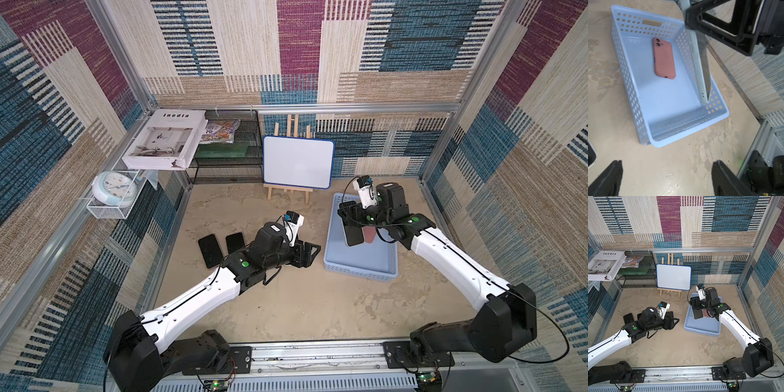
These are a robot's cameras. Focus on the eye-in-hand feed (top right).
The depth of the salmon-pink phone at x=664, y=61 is 0.415 metres.
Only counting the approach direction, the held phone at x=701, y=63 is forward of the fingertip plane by 0.100 metres.
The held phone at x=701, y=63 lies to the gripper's right.
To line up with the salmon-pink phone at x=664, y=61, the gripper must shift left.
